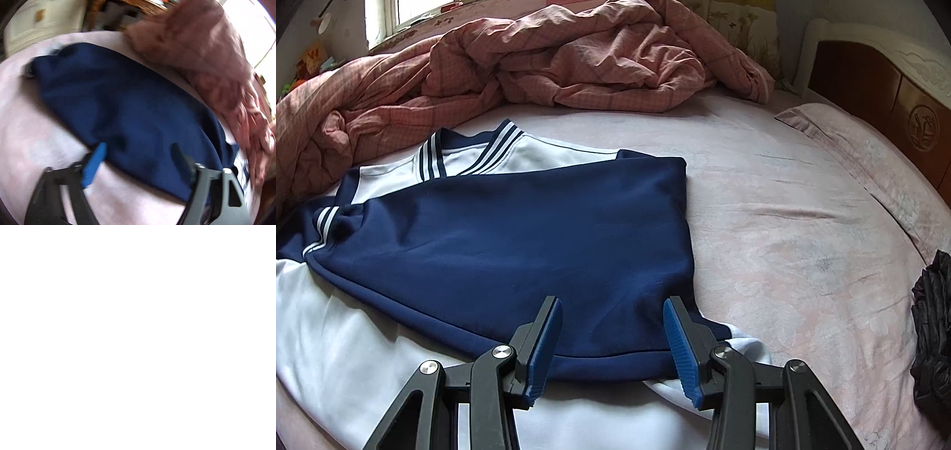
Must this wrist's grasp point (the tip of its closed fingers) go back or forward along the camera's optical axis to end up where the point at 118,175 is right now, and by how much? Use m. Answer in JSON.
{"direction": "back", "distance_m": 0.035}

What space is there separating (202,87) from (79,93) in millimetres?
310

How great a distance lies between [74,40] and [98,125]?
0.230 metres

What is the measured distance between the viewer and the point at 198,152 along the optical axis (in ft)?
0.481

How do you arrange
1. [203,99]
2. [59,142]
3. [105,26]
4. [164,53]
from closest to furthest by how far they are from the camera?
1. [59,142]
2. [164,53]
3. [203,99]
4. [105,26]

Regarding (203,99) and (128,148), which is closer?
(128,148)

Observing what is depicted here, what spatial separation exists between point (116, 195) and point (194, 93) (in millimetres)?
296

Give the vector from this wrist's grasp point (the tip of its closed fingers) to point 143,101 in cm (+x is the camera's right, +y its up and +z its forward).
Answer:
(0.8, 5.3, 0.9)

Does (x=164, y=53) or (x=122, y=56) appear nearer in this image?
(x=122, y=56)

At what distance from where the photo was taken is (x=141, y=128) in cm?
11.9

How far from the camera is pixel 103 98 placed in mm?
115

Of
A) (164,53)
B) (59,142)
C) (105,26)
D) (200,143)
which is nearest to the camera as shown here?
(59,142)

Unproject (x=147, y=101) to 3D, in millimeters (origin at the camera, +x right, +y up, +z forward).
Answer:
(14, 19, 143)

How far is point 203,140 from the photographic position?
0.535ft

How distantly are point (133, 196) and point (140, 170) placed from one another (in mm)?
32

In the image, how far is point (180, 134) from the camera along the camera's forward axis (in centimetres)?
14.3

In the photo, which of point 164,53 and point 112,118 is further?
point 164,53

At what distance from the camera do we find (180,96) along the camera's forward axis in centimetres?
19.0

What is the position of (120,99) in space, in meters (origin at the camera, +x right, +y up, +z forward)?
(-0.020, 0.018, 0.123)

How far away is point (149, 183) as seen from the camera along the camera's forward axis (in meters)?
0.098

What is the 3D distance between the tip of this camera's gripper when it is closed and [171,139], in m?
0.045

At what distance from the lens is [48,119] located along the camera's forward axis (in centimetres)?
8.6

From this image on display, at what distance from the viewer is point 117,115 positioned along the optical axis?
11.2 cm

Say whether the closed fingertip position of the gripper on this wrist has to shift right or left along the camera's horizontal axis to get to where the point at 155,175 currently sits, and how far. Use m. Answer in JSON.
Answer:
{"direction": "right", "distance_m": 0.020}

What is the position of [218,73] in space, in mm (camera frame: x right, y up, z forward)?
(222, 113, 209)

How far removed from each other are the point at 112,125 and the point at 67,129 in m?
0.050

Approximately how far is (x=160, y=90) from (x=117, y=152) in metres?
0.121
